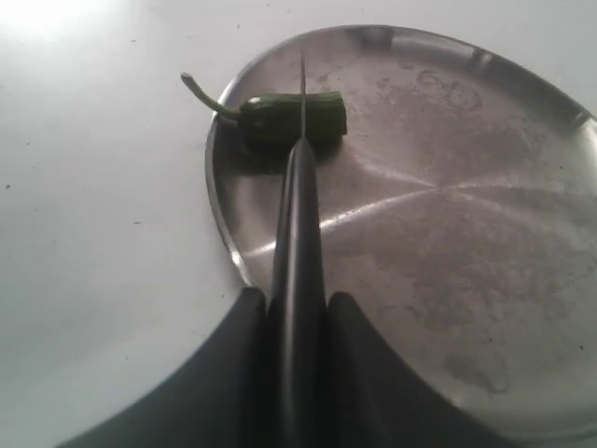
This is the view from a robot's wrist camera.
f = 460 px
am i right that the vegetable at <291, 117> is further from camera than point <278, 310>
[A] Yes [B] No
[A]
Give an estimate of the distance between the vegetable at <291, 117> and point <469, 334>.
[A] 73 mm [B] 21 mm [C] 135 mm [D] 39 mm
[C]
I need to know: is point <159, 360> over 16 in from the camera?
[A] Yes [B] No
[B]
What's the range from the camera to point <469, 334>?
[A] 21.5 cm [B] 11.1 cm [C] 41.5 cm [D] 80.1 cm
[A]
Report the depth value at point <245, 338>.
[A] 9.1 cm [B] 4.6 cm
[A]
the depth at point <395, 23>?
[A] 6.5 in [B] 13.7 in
[B]
